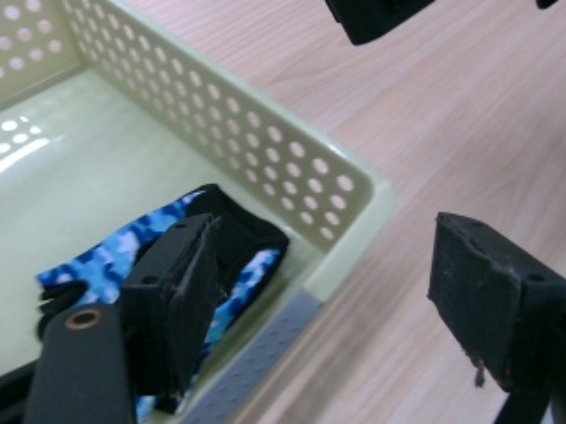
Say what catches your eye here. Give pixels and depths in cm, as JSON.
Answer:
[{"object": "desk", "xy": [469, 124], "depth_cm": 31.2}, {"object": "glove", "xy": [241, 237], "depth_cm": 21.3}]

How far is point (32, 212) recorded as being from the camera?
0.799ft

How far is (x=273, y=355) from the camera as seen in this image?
5.01 inches

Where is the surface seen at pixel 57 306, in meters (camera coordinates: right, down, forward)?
(-0.112, 0.047, 0.193)

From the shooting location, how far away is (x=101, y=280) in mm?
197

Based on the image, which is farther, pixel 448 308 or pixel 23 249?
pixel 23 249

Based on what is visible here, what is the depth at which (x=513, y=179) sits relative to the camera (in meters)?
0.283

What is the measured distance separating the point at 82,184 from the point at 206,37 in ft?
0.600

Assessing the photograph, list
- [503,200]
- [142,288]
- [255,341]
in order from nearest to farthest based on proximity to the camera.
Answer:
[142,288], [255,341], [503,200]

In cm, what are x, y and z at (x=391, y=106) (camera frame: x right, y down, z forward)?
(9.1, -8.8, 31.7)

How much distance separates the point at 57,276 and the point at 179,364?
0.503ft

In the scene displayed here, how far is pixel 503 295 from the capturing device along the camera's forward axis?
2.82 inches

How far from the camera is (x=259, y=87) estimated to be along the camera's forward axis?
0.321 m

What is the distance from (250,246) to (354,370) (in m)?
0.087

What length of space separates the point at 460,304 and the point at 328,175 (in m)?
0.112

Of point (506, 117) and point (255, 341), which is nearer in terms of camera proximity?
point (255, 341)

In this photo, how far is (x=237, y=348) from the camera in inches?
8.15

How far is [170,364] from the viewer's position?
0.233ft
